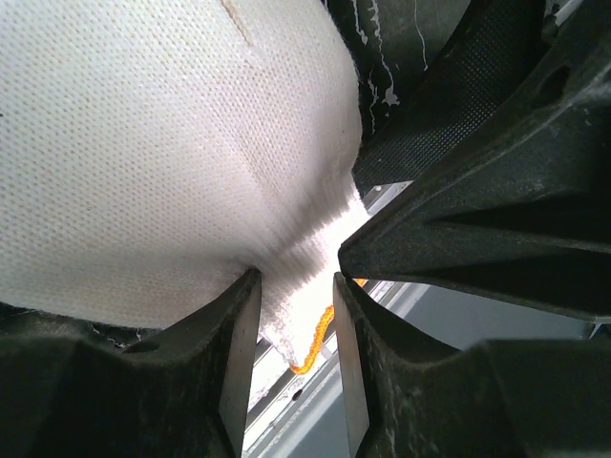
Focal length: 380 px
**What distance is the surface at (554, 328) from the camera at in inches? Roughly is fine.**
18 inches

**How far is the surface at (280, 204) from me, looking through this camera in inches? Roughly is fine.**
5 inches

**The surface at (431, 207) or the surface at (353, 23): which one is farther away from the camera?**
the surface at (353, 23)

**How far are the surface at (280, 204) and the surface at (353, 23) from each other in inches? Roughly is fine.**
3 inches

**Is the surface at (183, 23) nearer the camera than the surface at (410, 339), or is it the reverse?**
the surface at (410, 339)

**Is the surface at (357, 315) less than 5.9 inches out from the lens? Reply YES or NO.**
YES

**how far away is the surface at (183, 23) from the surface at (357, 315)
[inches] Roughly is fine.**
4 inches

